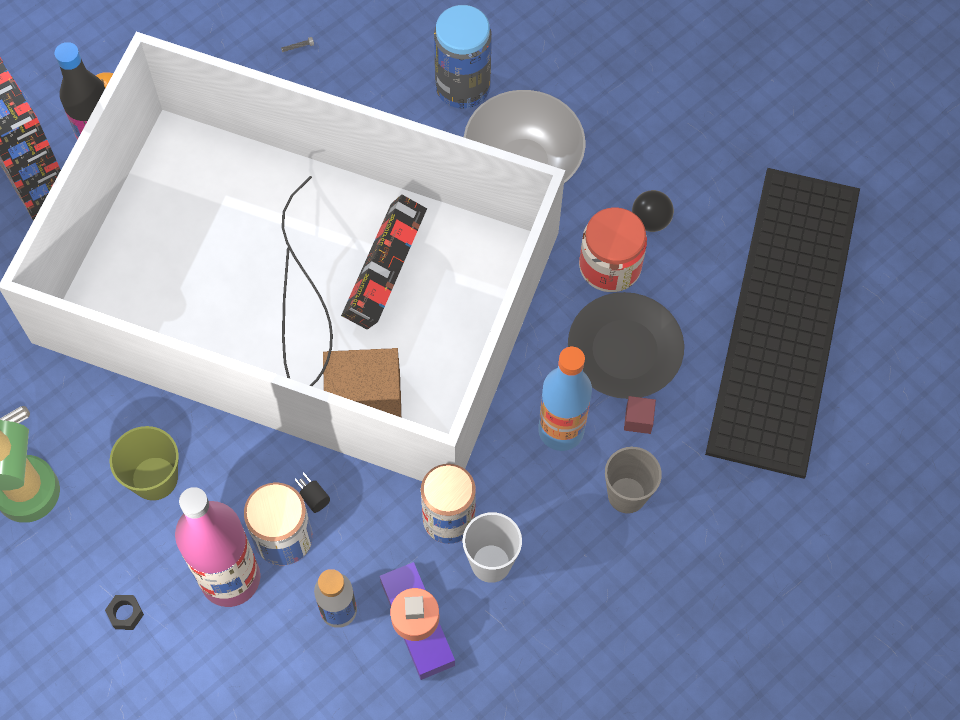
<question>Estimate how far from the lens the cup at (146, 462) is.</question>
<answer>~210 centimeters.</answer>
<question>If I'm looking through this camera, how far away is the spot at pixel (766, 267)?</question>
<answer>~220 centimeters.</answer>
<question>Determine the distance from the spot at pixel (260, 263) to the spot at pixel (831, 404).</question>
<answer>~78 centimeters.</answer>
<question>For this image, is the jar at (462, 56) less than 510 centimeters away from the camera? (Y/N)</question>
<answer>Y.</answer>
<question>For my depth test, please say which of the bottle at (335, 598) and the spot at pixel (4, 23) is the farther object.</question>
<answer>The spot at pixel (4, 23).</answer>
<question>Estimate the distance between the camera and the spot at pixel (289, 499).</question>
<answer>~197 centimeters.</answer>
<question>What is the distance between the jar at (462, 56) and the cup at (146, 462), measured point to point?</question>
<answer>~68 centimeters.</answer>
